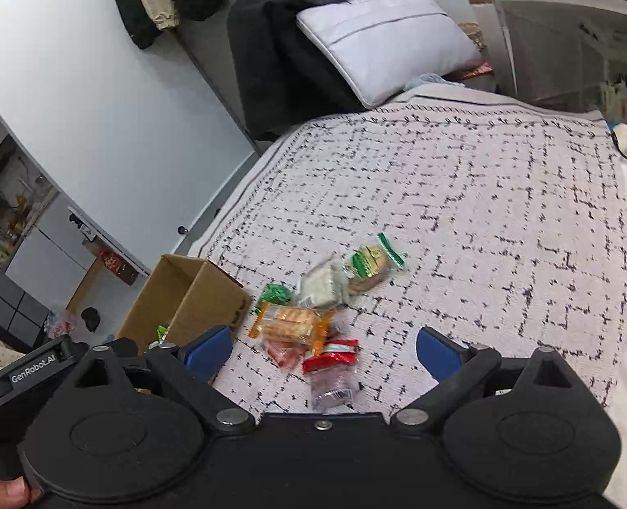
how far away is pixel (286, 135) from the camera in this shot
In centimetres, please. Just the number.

68.1

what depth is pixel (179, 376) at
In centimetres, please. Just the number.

7.2

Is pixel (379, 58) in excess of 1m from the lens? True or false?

False

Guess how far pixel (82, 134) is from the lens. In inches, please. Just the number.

39.1

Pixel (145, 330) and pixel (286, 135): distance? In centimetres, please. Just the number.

51.7

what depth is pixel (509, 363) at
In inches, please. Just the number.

3.0

